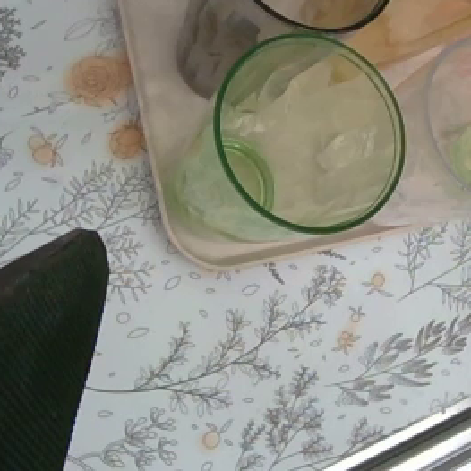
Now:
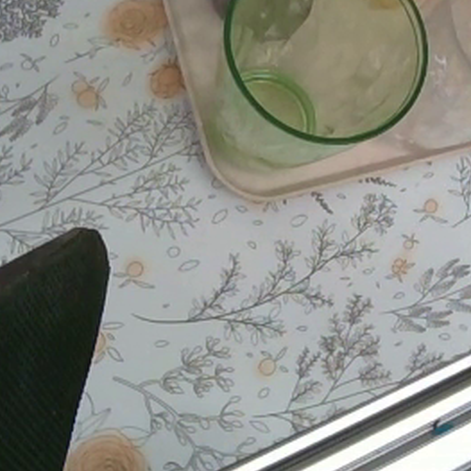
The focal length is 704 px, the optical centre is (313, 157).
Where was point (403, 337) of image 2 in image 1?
[346, 410]
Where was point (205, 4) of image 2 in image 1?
[170, 67]
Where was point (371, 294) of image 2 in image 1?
[317, 366]
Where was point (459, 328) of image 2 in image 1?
[399, 402]
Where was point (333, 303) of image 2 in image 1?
[280, 375]
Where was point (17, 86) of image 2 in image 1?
out of view
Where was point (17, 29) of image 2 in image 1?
out of view
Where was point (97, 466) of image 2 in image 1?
out of view
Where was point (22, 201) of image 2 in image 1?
out of view
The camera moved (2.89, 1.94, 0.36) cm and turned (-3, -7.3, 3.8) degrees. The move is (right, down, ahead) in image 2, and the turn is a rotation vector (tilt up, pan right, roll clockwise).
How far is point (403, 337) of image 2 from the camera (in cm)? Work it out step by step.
Same point in image 1: (346, 410)
Lens distortion: small
Corrected for the turn = (346, 410) rotated by (3, 7.3, -3.8) degrees = (451, 367)
Parallax in x = 451 − 403 = 48 px
Pixels from centre = 451 − 313 = 138 px
Depth = (focal length × move right − pixels from centre × move ahead) ÷ parallax = (704 × 2.89 − 138 × 0.36) ÷ 48 = (2034.56 − 49.68) ÷ 48 = 1984.88 ÷ 48 = 41.4 cm
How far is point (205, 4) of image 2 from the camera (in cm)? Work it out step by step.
Same point in image 1: (170, 67)
Lens distortion: small
Corrected for the turn = (170, 67) rotated by (3, 7.3, -3.8) degrees = (254, 38)
Parallax in x = 254 − 205 = 49 px
Pixels from centre = 254 − 313 = -59 px
Depth = (focal length × move right − pixels from centre × move ahead) ÷ parallax = (704 × 2.89 − (-59) × 0.36) ÷ 49 = (2034.56 − (-21.24)) ÷ 49 = 2055.8 ÷ 49 = 42.0 cm
